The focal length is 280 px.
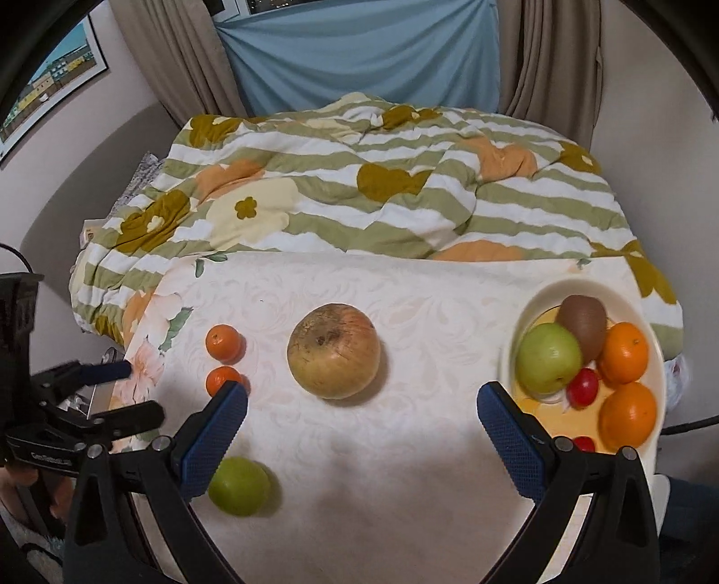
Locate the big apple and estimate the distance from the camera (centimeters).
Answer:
[334,351], 18.3 centimeters

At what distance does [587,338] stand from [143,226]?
114.1 cm

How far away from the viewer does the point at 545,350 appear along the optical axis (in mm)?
165

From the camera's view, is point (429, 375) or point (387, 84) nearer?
point (429, 375)

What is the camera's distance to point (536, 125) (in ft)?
2.532

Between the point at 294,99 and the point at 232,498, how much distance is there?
5.256 feet

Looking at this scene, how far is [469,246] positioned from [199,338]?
462mm

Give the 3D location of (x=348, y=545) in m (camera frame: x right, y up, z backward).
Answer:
(-0.010, -0.190, -0.159)

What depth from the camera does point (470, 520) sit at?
15.5 centimetres

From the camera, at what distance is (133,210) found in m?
0.716

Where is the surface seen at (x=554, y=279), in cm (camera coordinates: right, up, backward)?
(17.8, 2.6, -20.8)

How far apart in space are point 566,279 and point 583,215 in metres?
0.511

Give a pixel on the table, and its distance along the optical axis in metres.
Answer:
[427, 449], 0.193 metres

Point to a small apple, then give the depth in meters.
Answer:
[239, 486], 0.156 meters

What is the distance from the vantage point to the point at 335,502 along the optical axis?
0.180m

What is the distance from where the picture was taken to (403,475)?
0.185 m

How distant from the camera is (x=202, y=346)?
0.902 ft

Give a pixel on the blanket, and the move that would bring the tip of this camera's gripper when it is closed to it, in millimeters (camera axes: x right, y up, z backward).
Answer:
(360, 180), offset (-2, 338, -478)

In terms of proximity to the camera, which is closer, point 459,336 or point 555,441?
point 555,441

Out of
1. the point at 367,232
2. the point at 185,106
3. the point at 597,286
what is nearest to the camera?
the point at 597,286

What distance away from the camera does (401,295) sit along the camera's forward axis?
266 mm
